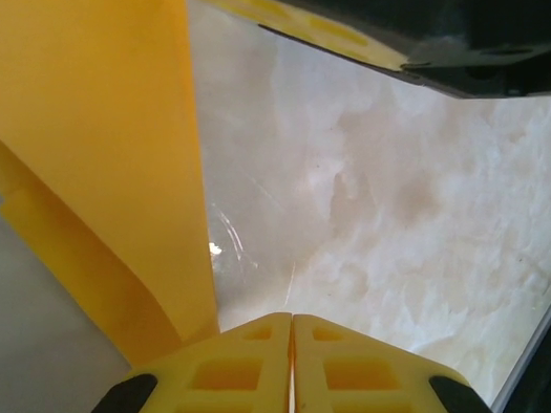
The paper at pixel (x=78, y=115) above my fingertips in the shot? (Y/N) Y
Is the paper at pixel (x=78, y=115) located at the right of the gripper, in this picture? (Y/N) N
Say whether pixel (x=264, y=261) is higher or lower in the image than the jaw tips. higher
